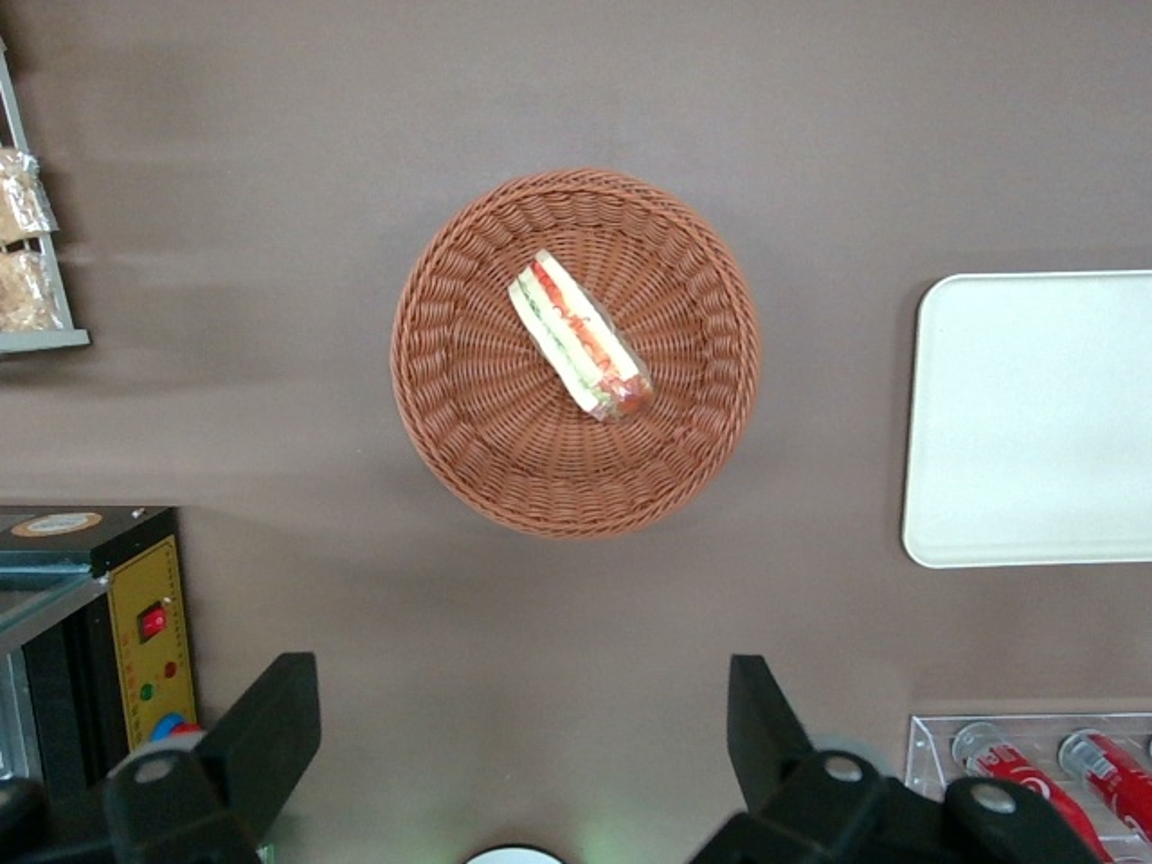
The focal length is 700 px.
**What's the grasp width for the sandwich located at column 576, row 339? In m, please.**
The sandwich located at column 576, row 339: about 0.052 m.

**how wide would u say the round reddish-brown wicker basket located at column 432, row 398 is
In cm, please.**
The round reddish-brown wicker basket located at column 432, row 398: about 29.3 cm.

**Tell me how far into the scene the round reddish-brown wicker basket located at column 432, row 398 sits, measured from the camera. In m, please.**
It's roughly 0.583 m from the lens.

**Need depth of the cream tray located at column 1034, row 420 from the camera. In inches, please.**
24.5 in from the camera.

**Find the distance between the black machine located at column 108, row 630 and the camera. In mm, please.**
The camera is 529 mm from the black machine located at column 108, row 630.

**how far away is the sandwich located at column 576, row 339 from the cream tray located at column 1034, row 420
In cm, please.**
Straight line: 43.0 cm.

